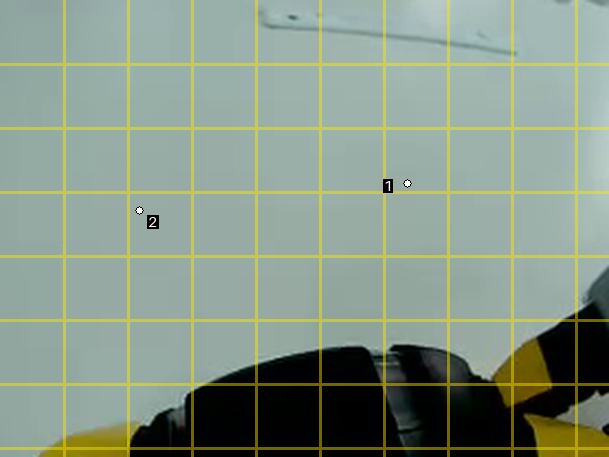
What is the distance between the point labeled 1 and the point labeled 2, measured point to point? It's about 0.147 meters.
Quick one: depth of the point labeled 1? Depth: 0.261 meters.
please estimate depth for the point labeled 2 The point labeled 2 sits about 0.217 meters away.
